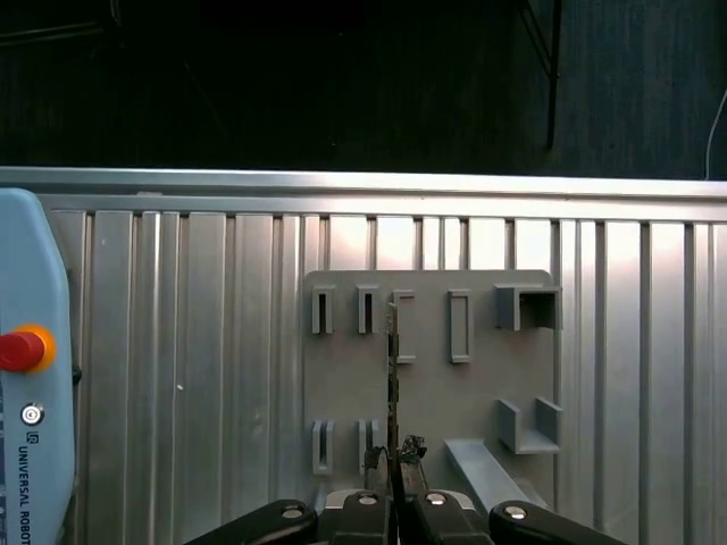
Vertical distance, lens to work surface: 37.9 cm
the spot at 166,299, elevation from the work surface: 0.0 cm
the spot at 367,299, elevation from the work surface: 1.8 cm
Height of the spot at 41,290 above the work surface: 3.8 cm
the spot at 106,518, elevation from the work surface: 0.0 cm
